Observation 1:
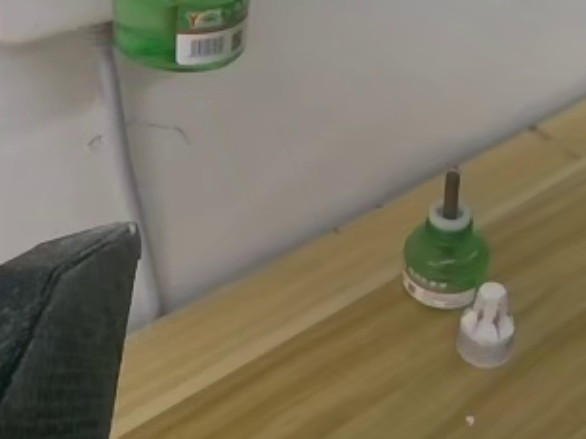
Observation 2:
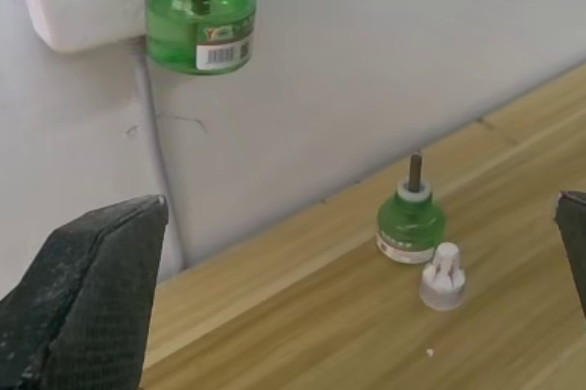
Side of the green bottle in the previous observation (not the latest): left.
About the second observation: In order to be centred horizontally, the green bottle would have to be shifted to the right.
